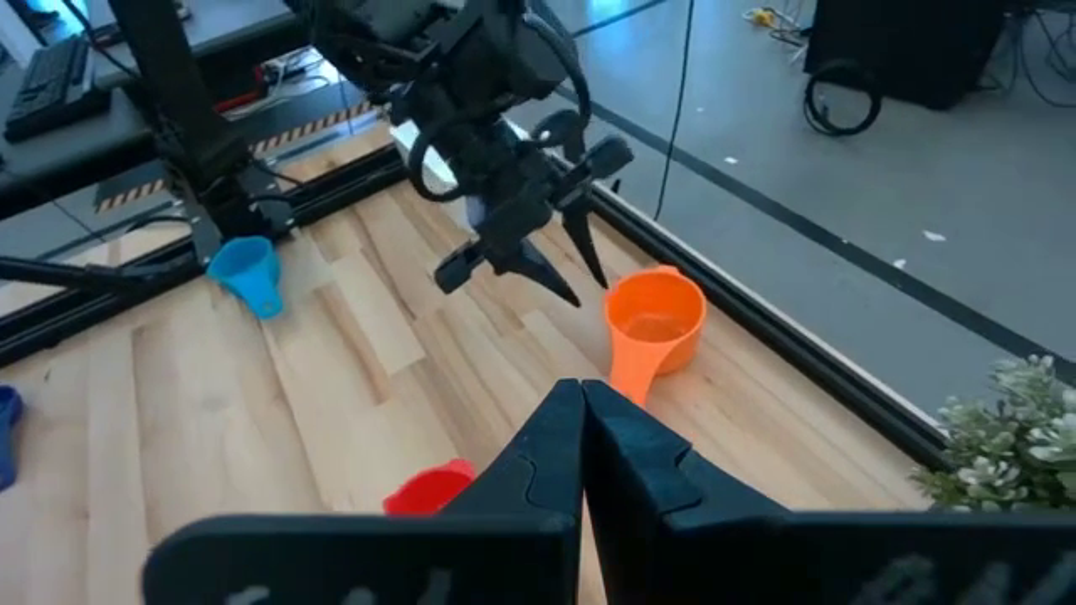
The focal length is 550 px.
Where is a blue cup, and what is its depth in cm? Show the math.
Position in the image: (244, 266)
Edges: (238, 296), (274, 252)
Apparent span = √((274 - 238)² + (296 - 252)²) = 57 px
Real span ≈ 6.5 cm
Distance = focal length · real span / apparent span = 550 · 6.5 / 57 = 62.7 cm
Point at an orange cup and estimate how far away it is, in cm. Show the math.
Position in the image: (656, 301)
Edges: (611, 292), (684, 366)
Apparent span = √((684 - 611)² + (366 - 292)²) = 104 px
Real span ≈ 9.0 cm
Distance = focal length · real span / apparent span = 550 · 9.0 / 104 = 47.6 cm
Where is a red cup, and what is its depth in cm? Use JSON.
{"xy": [434, 486], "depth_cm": 39.7}
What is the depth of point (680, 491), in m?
0.063
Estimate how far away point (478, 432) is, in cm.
46.7
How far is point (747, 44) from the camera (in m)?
2.727
